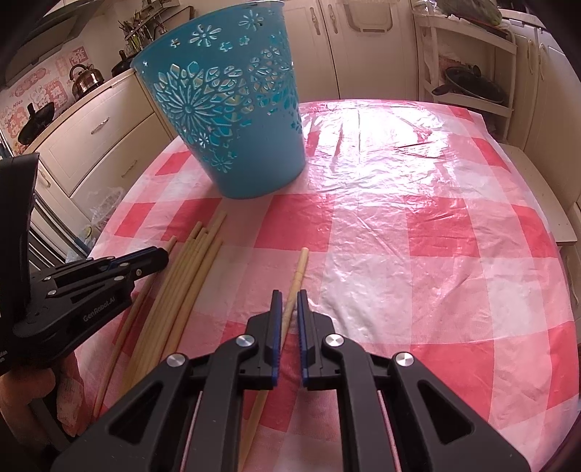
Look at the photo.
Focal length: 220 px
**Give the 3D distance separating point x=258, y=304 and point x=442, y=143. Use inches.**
9.6

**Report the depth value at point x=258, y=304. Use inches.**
5.4

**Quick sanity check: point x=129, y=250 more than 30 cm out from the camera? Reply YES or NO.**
NO

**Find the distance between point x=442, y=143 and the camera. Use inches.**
7.3

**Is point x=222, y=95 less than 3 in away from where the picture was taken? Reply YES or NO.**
NO

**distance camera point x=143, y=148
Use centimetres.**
105.3

